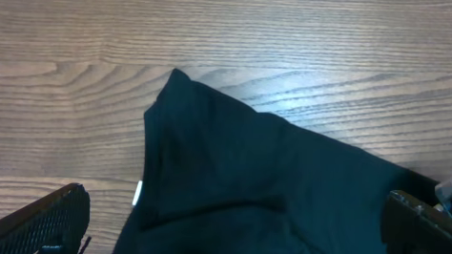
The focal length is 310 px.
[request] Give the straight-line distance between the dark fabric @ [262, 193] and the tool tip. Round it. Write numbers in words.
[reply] Twenty-four centimetres
